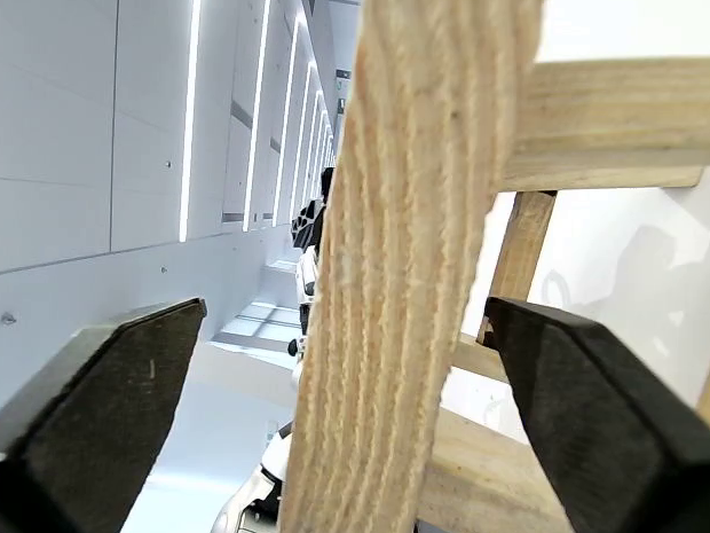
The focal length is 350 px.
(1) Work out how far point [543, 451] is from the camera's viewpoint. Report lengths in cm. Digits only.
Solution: 7.2
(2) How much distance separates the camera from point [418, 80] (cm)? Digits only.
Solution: 6.9
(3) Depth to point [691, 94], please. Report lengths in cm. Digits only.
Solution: 6.8
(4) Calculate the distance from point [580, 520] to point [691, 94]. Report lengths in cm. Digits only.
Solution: 8.2
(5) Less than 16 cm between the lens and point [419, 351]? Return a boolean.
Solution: True
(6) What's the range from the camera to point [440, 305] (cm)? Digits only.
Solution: 7.2
